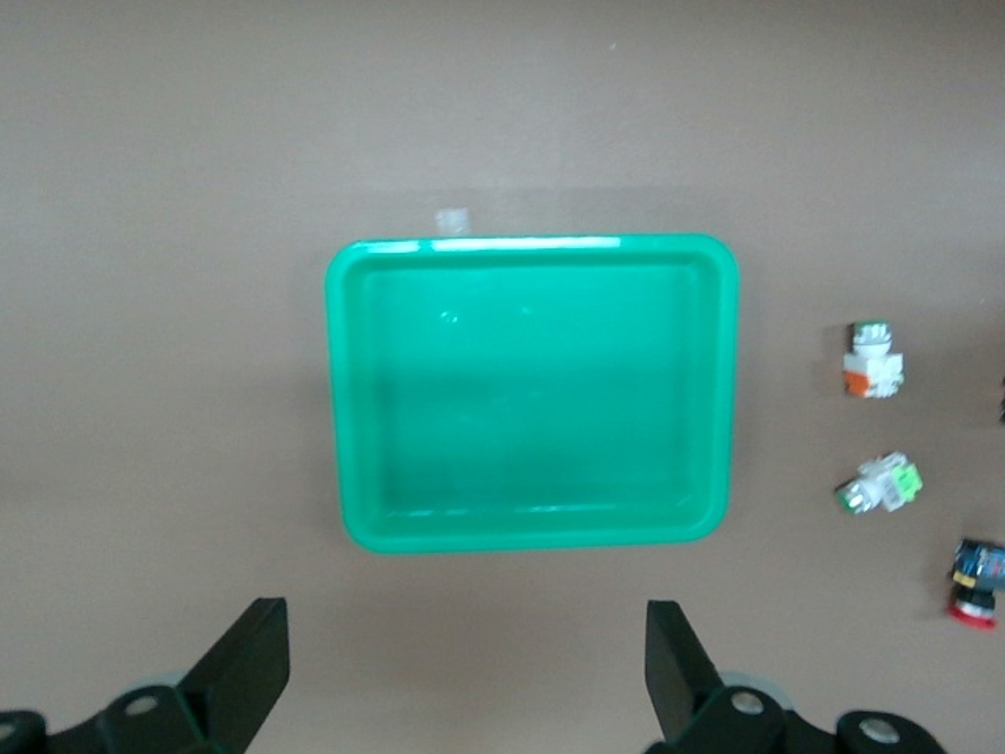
Operator: What's the green tray's width in cm? A rough figure will do. Just the number.
Robot: 33
Operator: depth from camera for the red-capped dark switch
(Unit: cm) A rough figure will do. Just the number.
Robot: 56
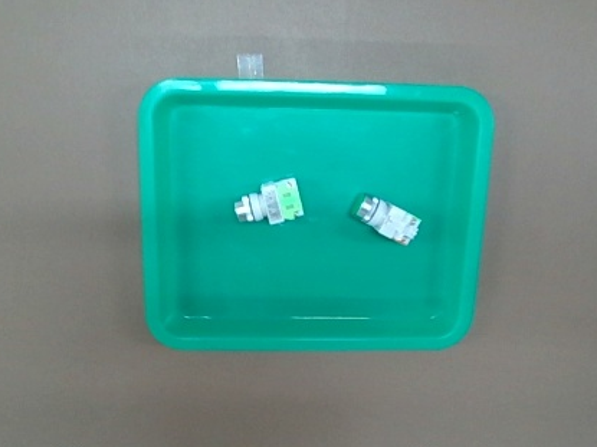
Operator: depth from camera for the green tray
(Unit: cm) A rough figure will do. Just the number.
Robot: 56
